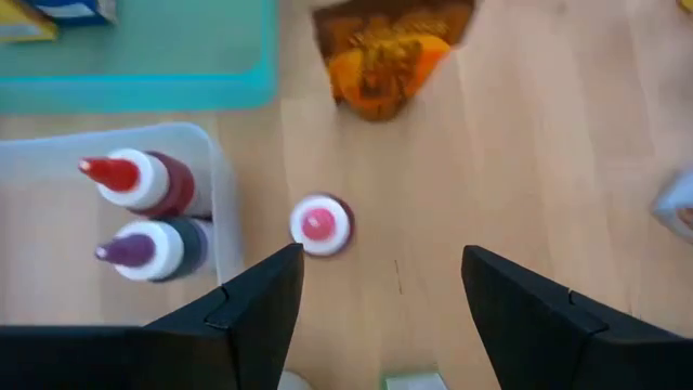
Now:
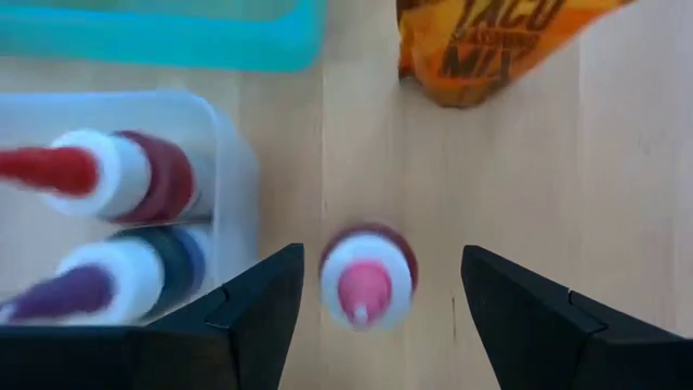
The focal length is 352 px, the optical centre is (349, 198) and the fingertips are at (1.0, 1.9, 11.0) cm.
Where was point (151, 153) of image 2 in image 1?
[168, 166]
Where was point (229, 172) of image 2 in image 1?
[220, 179]
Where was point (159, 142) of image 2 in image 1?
[170, 160]
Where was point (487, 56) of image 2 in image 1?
[388, 82]
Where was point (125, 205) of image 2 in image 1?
[152, 200]
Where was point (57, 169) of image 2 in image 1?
[115, 174]
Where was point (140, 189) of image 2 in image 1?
[162, 190]
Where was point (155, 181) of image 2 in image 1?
[171, 185]
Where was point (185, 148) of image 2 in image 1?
[188, 164]
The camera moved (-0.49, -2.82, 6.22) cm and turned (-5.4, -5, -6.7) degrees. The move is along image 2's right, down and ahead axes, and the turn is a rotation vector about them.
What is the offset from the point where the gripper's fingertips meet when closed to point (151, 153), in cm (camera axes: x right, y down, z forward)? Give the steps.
Same point in image 1: (168, 166)
Lens distortion: small
With the camera's turn undone = (168, 166) rotated by (5.4, 5, 6.7) degrees = (209, 115)
Parallax in x = 209 - 151 = 58 px
Pixels from centre = 209 - 349 = -140 px
Depth = (focal length * move right - pixels from centre * move ahead) / parallax = (352 * (-0.49) - (-140) * 6.22) / 58 = (-172.48 - (-870.8)) / 58 = 698.32 / 58 = 12.0 cm
Right of the camera = (x - centre x) * depth / focal length = (151 - 349) * 12.0 / 352 = -6.8 cm
Down from the camera = (y - centre y) * depth / focal length = (153 - 198) * 12.0 / 352 = -1.5 cm
From the fingertips = (right, down, depth) - fingertips = (-6.8, -1.5, 12.0) - (1.0, 1.9, 11.0) = (-7.8, -3.4, 1.0) cm
Between the fingers? no
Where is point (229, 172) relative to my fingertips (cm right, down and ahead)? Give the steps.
Same point in image 1: (220, 179)
Lens distortion: small
With the camera's turn undone = (220, 179) rotated by (5.4, 5, 6.7) degrees = (257, 134)
Parallax in y = 134 - 172 = -38 px
Pixels from centre = 134 - 198 = -64 px
Depth = (focal length * move down - pixels from centre * move ahead) / parallax = (352 * (-2.82) - (-64) * 6.22) / (-38) = (-992.64 - (-398.08)) / (-38) = -594.56 / (-38) = 15.6 cm
Right of the camera = (x - centre x) * depth / focal length = (229 - 349) * 15.6 / 352 = -5.3 cm
Down from the camera = (y - centre y) * depth / focal length = (172 - 198) * 15.6 / 352 = -1.2 cm
From the fingertips = (right, down, depth) - fingertips = (-5.3, -1.2, 15.6) - (1.0, 1.9, 11.0) = (-6.3, -3.1, 4.6) cm
Between the fingers? no
